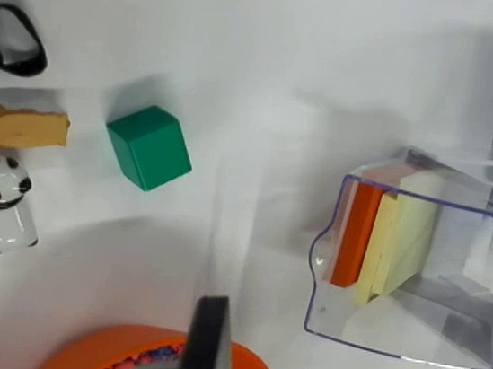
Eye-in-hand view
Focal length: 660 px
gripper aperture needed for the green block at pixel (147, 138)?
A) 3.5 cm B) 1.3 cm C) 2.1 cm D) 5.8 cm
Answer:
A
